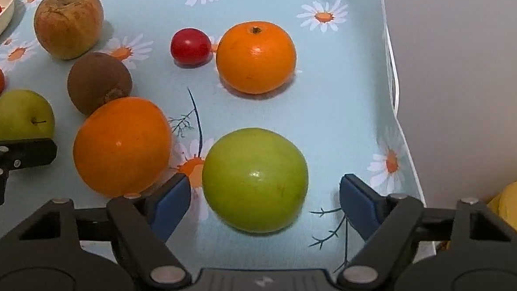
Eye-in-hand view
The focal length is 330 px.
### Judging by the image, how wide do you think the red fruit at column 191, row 46 is (centimetres)? Use a full sentence.
The real-world width of the red fruit at column 191, row 46 is close to 3.4 centimeters.

### Hey, which is nearer the camera, the green apple at column 254, row 173 or the red fruit at column 191, row 46? Use a full sentence.
Comparing the green apple at column 254, row 173 with the red fruit at column 191, row 46, the nearer to the camera is the green apple.

### How much jaw opening does the green apple at column 254, row 173 require (centimetres)? Use a full sentence.
Edge to edge, the green apple at column 254, row 173 spans 4.4 centimeters.

### depth of the light blue daisy cloth at column 335, row 110
(Unit: centimetres) Use a full sentence.
The camera sees the light blue daisy cloth at column 335, row 110 at a depth of 22.8 centimeters.

### need distance the red fruit at column 191, row 46 to the light blue daisy cloth at column 335, row 110
(Unit: centimetres) Use a full sentence.
The red fruit at column 191, row 46 and the light blue daisy cloth at column 335, row 110 sit about 12.2 centimeters from each other.

### What is the distance between the kiwi at column 98, row 78 and the green apple at column 254, row 173, measured point to point (centimetres)? Use a full sentence.
The real-world distance between the kiwi at column 98, row 78 and the green apple at column 254, row 173 is approximately 15.1 centimeters.

### Quick one: depth of the kiwi (centimetres)? Use a full sentence.
Looking through the camera, the kiwi is about 21.2 centimeters away.

